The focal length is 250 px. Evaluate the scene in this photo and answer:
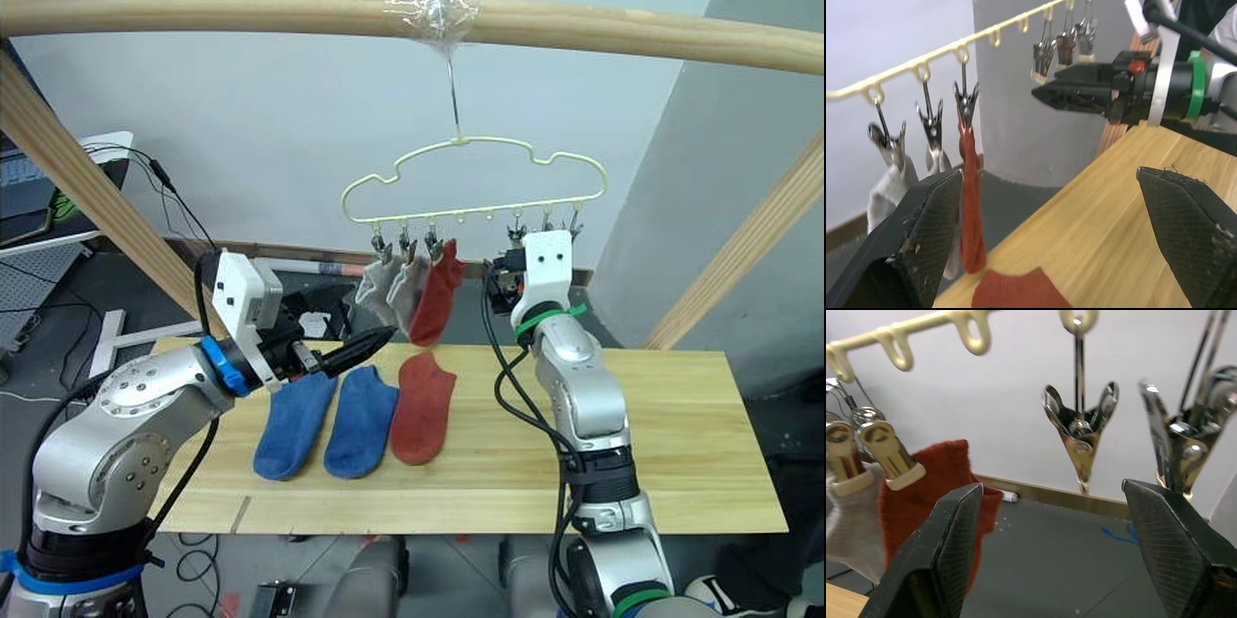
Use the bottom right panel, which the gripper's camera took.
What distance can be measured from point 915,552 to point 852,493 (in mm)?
136

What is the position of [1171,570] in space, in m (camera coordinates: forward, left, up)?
(0.070, -0.040, -0.031)

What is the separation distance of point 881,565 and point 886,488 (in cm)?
8.1

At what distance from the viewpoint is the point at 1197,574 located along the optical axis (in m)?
0.060

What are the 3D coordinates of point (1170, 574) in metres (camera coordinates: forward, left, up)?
(0.070, -0.040, -0.032)

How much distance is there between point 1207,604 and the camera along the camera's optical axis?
6.1 cm

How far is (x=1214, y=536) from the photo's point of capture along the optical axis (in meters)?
0.063

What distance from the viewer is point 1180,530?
6.7 cm

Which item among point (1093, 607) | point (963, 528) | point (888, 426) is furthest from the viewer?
point (1093, 607)

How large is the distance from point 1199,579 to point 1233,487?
95.8 cm

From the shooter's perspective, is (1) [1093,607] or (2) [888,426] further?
(1) [1093,607]

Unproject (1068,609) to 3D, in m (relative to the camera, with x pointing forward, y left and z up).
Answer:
(0.827, -0.121, -0.495)

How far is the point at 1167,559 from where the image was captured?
7.2cm

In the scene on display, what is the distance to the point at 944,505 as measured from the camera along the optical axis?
7.7cm

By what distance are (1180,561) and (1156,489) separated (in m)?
0.025

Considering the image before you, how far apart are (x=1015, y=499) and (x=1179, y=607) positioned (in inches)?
42.40

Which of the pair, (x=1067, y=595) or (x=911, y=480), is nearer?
(x=911, y=480)

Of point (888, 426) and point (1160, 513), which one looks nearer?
point (1160, 513)

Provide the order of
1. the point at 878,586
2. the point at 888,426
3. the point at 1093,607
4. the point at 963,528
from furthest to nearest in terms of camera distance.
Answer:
the point at 1093,607, the point at 888,426, the point at 963,528, the point at 878,586

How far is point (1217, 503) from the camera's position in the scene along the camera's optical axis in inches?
35.22

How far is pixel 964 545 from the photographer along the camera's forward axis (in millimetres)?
77

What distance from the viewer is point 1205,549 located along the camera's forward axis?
6.0cm
